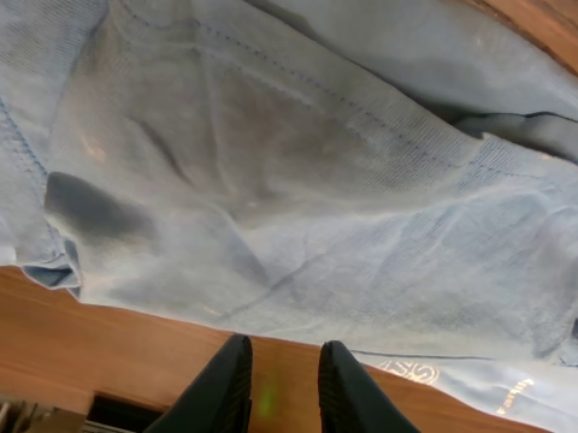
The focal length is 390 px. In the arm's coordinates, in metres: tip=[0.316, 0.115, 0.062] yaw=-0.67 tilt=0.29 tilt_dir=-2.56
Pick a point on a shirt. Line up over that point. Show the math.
Shirt: at (299, 181)
Going straight down, the gripper lands at: (304, 185)
Error right in the image ≈ -0.001 m
Error up in the image ≈ 0.016 m
Image right, in the arm's axes = (cos(yaw), sin(yaw)) = (cos(-0.67), sin(-0.67)) = (0.784, -0.621)
Image up, in the arm's axes = (-sin(yaw), cos(yaw)) = (0.621, 0.784)
Move = error right * image right + error up * image up = -0.001 * (0.784, -0.621) + 0.016 * (0.621, 0.784) = (0.009, 0.013) m
Target = tip + move = (0.316, 0.115) + (0.009, 0.013) = (0.325, 0.128) m
Length of the move = sqrt(0.009^2 + 0.013^2) = 0.016 m
Already lined up (within 0.02 m)? 0.016 < 0.02, so yes
